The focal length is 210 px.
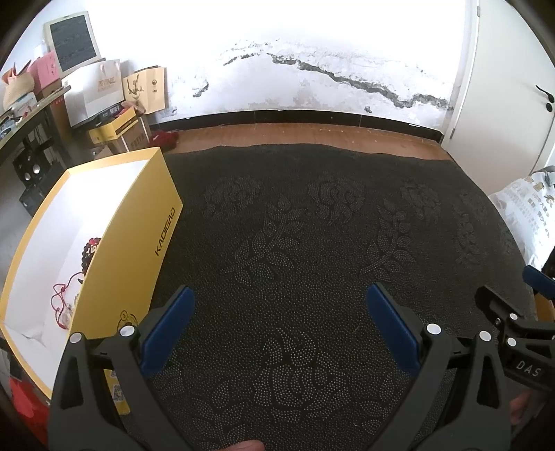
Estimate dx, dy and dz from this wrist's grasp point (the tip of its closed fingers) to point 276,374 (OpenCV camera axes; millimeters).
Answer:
(-2, 108, 37)

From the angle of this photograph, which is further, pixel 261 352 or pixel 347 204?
pixel 347 204

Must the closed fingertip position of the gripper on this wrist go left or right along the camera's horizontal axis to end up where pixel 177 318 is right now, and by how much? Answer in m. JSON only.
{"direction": "left", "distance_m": 0.049}

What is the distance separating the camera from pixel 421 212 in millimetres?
294

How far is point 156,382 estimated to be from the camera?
0.492ft

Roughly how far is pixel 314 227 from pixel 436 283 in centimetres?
18.8

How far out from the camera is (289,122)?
1.431m

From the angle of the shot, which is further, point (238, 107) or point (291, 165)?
point (238, 107)

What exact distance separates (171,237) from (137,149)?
1.292 meters

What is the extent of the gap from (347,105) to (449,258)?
1.430m

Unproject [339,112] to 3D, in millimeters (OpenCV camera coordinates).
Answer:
(441, -821, 1350)

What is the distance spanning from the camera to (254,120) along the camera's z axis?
142.2 centimetres

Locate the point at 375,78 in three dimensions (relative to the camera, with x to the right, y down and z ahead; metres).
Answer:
(0.685, -1.031, 1.120)

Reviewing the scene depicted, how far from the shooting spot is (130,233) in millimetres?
176

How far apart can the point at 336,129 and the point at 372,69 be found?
55.0 centimetres

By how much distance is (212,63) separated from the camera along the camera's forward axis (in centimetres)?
107.0

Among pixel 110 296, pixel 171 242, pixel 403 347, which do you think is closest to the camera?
pixel 403 347

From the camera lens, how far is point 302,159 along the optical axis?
0.374 meters

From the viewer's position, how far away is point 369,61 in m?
1.025

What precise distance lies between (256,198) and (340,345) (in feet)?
0.742

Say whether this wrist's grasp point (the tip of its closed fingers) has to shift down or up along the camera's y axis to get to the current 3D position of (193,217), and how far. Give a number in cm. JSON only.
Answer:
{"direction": "up", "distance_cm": 4.6}

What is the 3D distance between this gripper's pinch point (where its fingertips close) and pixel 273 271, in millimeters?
111

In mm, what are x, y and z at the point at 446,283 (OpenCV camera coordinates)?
(228, 79, 214)

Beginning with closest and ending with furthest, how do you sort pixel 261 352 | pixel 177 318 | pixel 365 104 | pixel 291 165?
1. pixel 177 318
2. pixel 261 352
3. pixel 291 165
4. pixel 365 104

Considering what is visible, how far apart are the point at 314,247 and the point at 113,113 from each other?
54.44 inches

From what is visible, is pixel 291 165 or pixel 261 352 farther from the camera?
pixel 291 165

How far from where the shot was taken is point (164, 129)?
142.3cm
